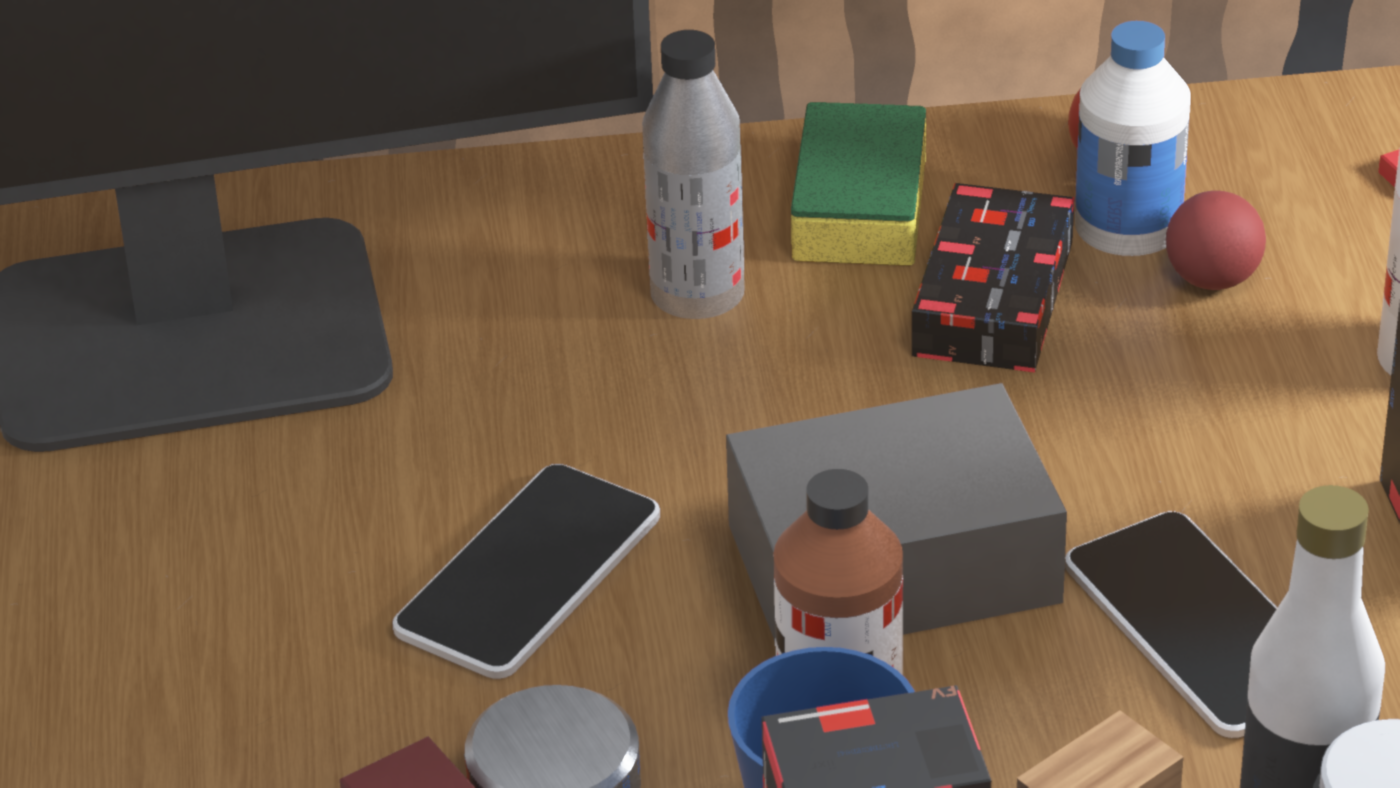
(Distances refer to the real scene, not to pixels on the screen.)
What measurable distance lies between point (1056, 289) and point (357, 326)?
1.309 ft

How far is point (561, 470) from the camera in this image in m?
1.989

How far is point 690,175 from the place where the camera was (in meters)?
2.037

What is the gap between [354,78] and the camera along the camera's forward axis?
2011 millimetres

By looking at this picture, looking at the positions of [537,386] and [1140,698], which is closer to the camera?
[1140,698]

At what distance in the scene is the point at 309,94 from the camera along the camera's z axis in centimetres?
201.2

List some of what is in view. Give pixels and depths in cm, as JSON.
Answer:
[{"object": "sponge", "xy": [859, 183], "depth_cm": 213.3}, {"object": "bottle", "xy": [839, 574], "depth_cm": 177.4}]

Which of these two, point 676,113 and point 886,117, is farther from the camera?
point 886,117

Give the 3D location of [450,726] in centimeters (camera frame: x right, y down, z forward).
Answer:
(-12.6, 16.7, 185.0)

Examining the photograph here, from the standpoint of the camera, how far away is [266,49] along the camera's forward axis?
1988mm

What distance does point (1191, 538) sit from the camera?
1.930 metres

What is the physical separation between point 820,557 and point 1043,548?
0.156 meters

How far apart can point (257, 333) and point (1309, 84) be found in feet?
2.195

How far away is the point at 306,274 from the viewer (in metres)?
2.129

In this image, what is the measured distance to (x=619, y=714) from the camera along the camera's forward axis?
5.916 feet

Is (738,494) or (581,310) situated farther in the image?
(581,310)

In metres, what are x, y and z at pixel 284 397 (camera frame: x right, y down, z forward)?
(-0.231, 0.002, 2.042)

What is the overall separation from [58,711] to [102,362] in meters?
0.271
